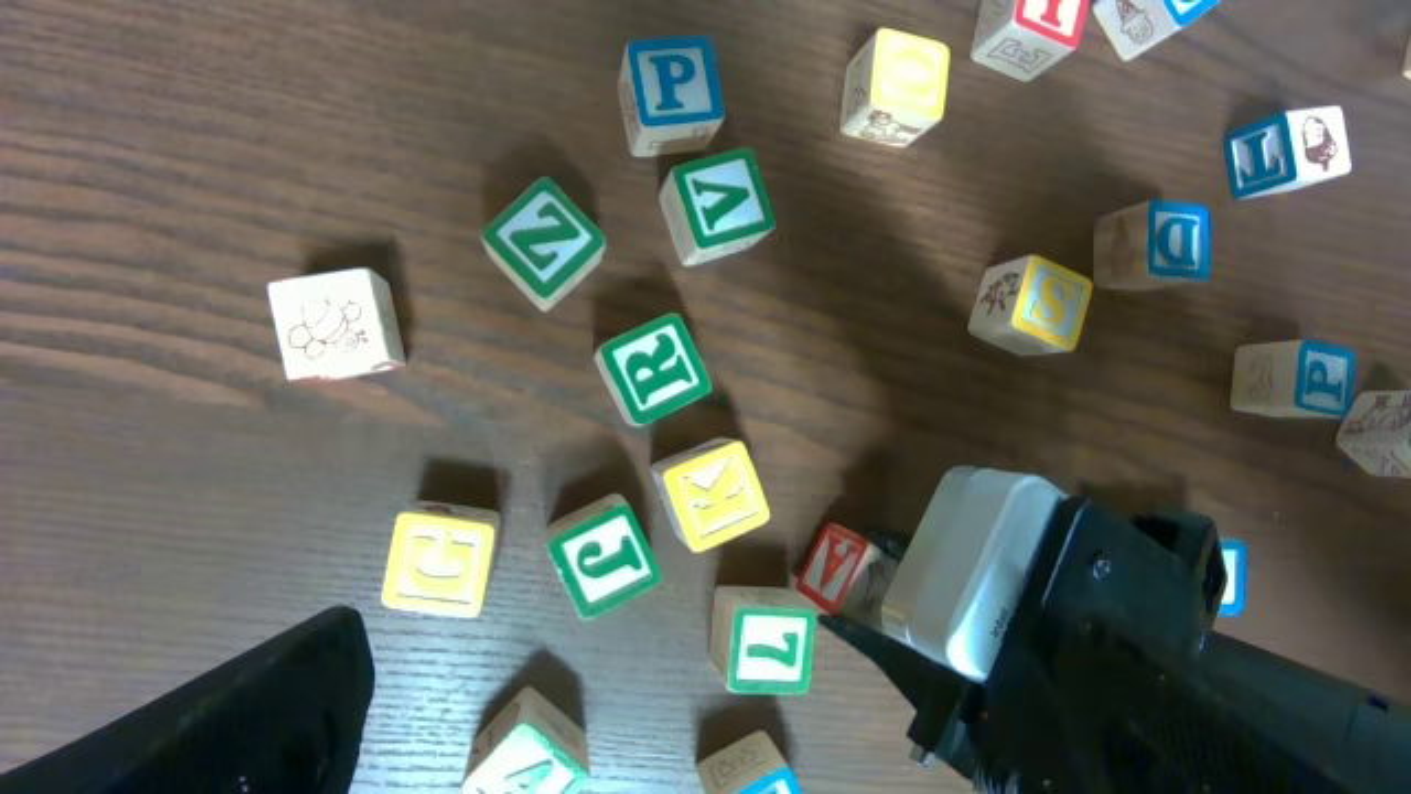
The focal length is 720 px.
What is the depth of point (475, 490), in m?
0.256
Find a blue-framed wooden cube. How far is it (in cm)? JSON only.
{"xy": [669, 80], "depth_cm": 24.3}
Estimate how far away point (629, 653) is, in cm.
26.7
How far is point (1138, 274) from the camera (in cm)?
29.0
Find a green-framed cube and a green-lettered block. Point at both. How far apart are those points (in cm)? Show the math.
Green-framed cube: at (545, 243), depth ≈ 23.3 cm
Green-lettered block: at (600, 552), depth ≈ 23.5 cm
Offset in the image plane ≈ 10.2 cm
Depth offset = 23.5 - 23.3 = 0.2 cm
Distance = √(offset in the image plane² + depth offset²) = √(10.2² + 0.2²) = 10.2 cm
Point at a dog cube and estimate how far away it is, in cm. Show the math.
Location: (331, 307)
Opposite edges: (326, 273), (346, 375)
Size in pixels = √((346 - 326)² + (375 - 273)²) = 104 px
Real size ≈ 3.2 cm
Depth = focal length · real size / size in pixels = 720 · 3.2 / 104 = 22.2 cm
